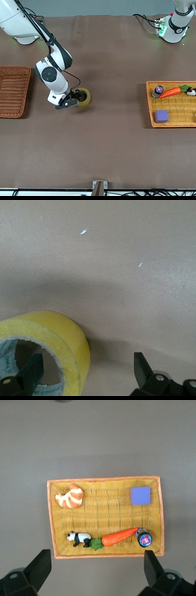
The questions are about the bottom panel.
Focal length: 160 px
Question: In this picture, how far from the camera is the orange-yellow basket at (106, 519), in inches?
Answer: about 24.2 in

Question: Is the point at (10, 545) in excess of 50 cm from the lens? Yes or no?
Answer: yes

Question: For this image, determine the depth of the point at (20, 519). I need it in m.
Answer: about 0.649 m

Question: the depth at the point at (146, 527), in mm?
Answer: about 598 mm

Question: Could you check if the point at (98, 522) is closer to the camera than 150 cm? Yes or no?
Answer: yes

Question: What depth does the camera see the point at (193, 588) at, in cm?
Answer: about 9.4 cm

